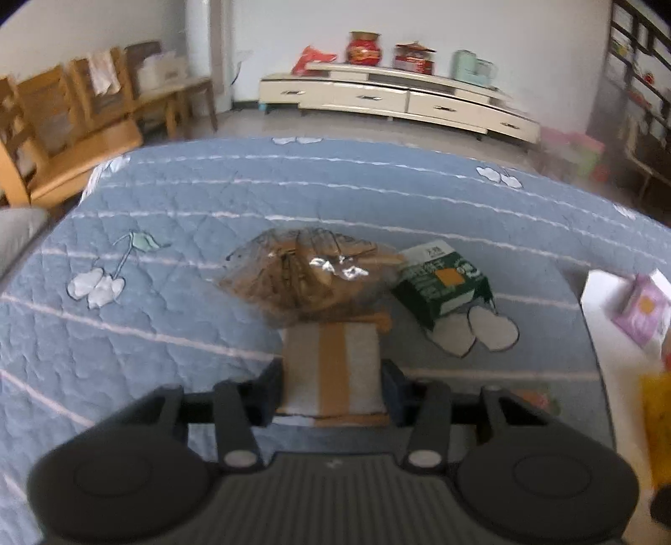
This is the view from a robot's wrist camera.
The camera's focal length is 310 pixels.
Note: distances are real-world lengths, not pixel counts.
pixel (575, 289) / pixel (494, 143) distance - 245.5 centimetres.
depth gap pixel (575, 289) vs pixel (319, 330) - 7.3 centimetres.
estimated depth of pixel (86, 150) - 60.9 centimetres.
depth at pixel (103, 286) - 18.8 centimetres.
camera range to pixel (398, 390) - 10.3 centimetres.
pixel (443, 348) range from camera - 16.8 centimetres.
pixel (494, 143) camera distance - 205.8 centimetres.
